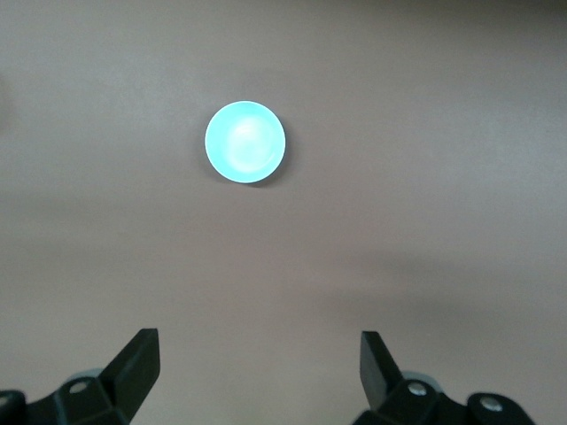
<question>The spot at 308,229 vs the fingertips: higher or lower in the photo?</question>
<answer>The spot at 308,229 is higher in the photo.</answer>
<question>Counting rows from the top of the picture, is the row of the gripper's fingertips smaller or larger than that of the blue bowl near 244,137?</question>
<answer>The row number is larger for the gripper's fingertips.</answer>
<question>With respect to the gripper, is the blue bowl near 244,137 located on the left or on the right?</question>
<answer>That's left.</answer>
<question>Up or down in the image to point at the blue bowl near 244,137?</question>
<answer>Direction: up.</answer>
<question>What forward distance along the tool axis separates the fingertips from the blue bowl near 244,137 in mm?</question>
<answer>Something like 405 mm.</answer>
